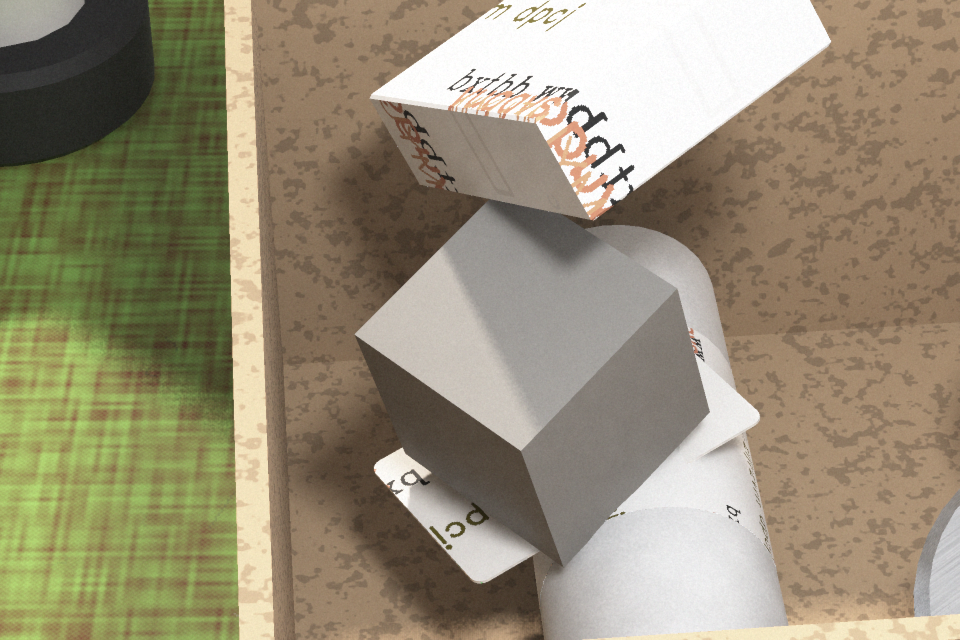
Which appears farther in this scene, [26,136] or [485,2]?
[26,136]

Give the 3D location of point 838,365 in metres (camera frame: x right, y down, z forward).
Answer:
(0.103, 0.013, 0.878)

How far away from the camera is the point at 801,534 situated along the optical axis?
823 mm

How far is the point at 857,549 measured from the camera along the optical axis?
818 millimetres

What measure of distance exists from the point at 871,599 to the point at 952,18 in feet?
0.522

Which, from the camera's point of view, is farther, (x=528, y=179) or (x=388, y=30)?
(x=388, y=30)

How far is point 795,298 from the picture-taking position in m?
0.882

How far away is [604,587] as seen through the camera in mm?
729

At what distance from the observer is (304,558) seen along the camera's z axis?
819 millimetres

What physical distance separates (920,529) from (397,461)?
0.490ft

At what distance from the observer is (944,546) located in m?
0.718

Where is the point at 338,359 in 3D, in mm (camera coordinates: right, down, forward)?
(-41, 11, 883)

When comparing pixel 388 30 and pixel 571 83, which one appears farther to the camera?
pixel 388 30

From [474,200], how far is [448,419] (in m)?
0.143

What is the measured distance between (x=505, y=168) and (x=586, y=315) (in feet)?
0.129

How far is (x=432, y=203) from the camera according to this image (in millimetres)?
851

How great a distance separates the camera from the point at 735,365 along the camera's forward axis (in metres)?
0.879

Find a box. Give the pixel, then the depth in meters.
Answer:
(587, 93), 0.681 meters
